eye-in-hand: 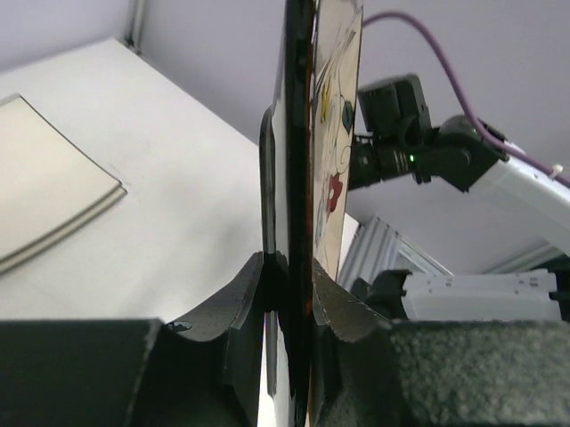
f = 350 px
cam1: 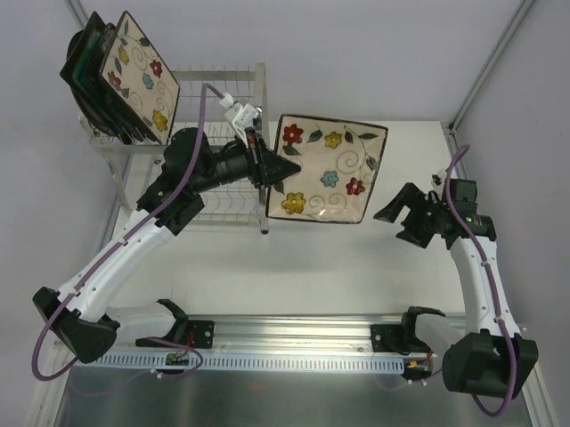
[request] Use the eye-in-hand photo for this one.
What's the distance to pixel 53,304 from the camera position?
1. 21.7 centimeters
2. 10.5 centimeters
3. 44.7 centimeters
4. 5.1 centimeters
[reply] 3. 44.7 centimeters
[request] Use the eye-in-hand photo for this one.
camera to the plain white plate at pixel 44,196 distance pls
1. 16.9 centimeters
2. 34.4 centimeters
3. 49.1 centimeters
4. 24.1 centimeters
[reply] 3. 49.1 centimeters
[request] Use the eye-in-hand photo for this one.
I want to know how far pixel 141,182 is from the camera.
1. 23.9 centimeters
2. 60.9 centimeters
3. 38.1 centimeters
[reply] 2. 60.9 centimeters
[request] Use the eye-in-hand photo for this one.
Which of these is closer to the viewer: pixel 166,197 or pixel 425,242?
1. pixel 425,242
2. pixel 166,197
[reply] 2. pixel 166,197
